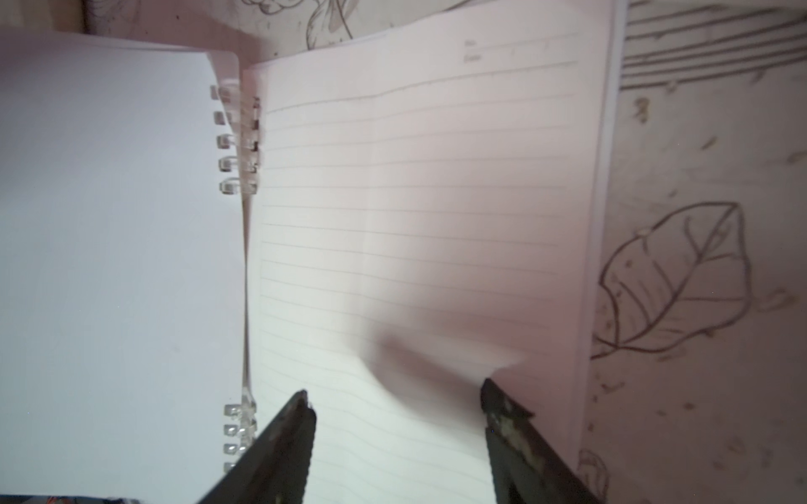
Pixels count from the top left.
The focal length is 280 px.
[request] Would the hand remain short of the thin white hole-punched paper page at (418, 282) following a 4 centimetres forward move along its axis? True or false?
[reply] False.
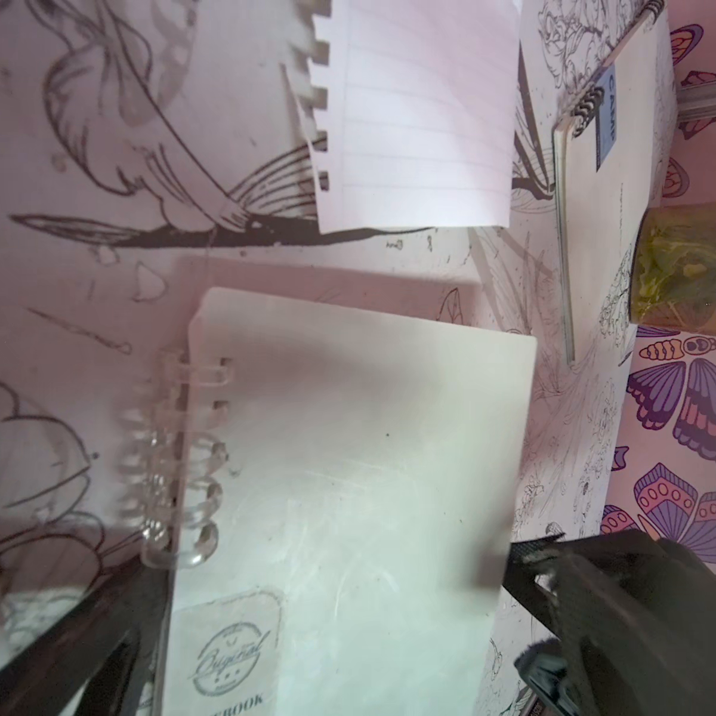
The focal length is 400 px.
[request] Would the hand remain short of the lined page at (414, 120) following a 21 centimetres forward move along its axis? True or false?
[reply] False.
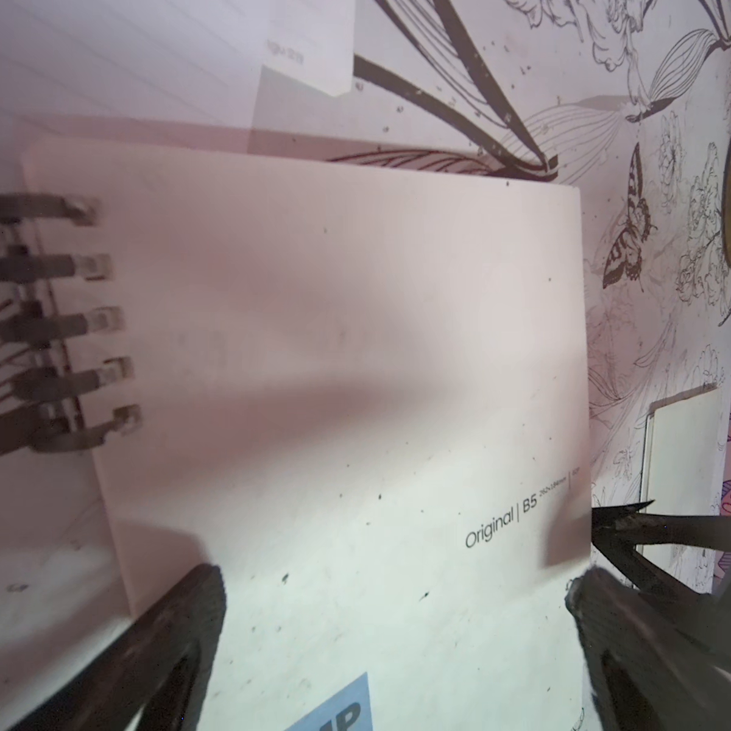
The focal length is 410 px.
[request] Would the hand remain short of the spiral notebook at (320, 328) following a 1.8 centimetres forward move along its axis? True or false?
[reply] True.
